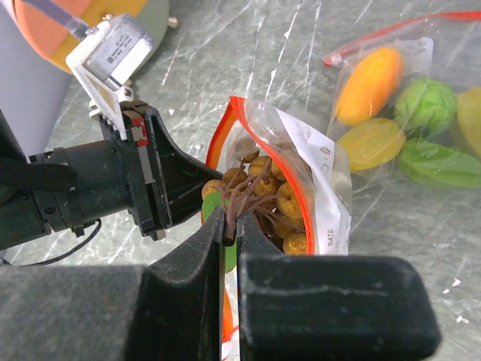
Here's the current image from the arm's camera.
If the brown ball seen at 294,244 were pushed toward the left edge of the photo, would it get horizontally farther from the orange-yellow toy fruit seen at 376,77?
Yes.
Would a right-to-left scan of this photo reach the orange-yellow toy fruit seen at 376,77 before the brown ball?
Yes.
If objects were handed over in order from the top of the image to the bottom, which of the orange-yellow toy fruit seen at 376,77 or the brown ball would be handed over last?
The brown ball.
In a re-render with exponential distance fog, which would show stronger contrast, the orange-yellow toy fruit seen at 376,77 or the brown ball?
The brown ball.
